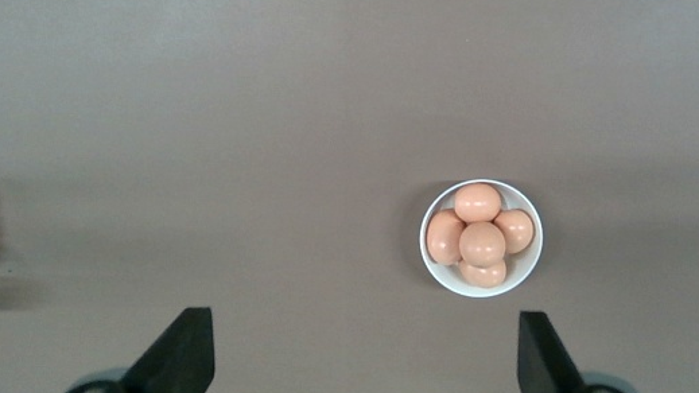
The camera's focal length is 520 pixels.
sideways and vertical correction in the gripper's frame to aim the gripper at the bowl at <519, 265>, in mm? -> right 127 millimetres and down 113 millimetres
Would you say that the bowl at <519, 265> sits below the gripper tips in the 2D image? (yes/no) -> no
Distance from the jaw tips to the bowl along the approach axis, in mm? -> approx. 340 millimetres
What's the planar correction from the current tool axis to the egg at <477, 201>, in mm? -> right 83 millimetres and down 44 millimetres
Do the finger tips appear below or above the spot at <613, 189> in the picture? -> below
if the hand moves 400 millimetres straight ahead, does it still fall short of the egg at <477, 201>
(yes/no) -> no
